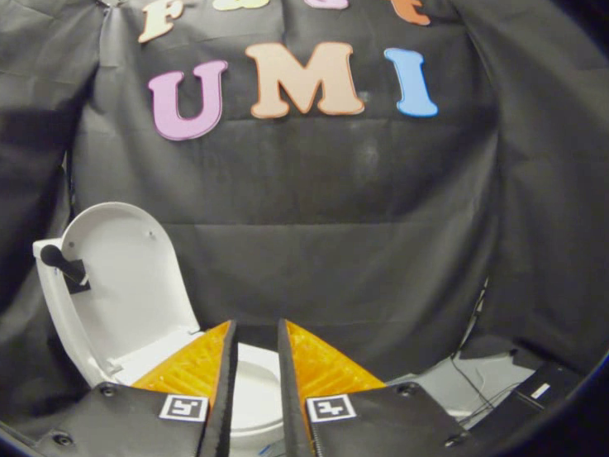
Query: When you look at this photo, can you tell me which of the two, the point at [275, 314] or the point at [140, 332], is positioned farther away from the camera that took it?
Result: The point at [275, 314]
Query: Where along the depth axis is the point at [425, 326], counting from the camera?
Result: About 864 mm
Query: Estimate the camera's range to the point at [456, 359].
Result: About 846 mm
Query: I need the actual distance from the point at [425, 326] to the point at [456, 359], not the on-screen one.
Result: About 276 mm
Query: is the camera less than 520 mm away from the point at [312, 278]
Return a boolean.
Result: False
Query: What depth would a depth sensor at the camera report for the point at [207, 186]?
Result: About 800 mm
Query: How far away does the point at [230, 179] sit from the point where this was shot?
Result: About 798 mm
